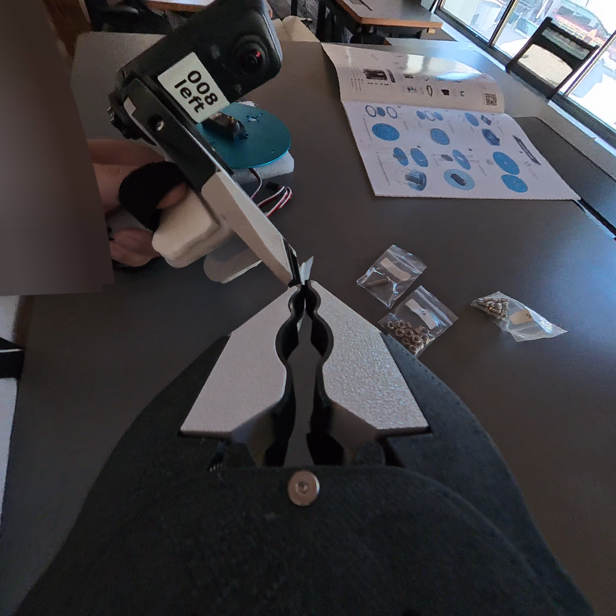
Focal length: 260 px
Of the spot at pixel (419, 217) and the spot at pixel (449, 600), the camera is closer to the spot at pixel (449, 600).
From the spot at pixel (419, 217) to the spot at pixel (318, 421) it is 23.7 centimetres.
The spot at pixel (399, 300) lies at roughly 22.7 centimetres from the camera.
